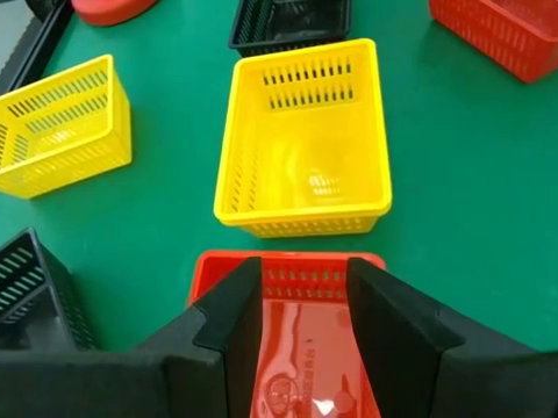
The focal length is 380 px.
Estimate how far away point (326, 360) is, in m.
0.255
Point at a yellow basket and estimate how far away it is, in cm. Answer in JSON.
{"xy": [303, 178], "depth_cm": 32.6}
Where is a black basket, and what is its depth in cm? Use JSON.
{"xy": [6, 309], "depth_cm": 33.7}
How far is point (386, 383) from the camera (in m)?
0.077
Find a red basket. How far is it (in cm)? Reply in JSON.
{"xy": [310, 377], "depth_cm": 25.2}
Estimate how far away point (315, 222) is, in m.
0.268
